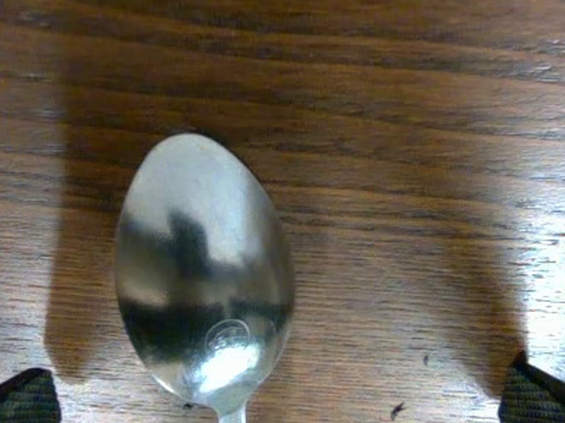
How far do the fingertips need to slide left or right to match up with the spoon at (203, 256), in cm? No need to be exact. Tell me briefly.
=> It comes to 1 cm to the left.
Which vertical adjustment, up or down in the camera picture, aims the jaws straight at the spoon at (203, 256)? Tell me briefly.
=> Needs to go up.
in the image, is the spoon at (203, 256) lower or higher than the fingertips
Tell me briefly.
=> In the image, the spoon at (203, 256) appears higher than the fingertips.
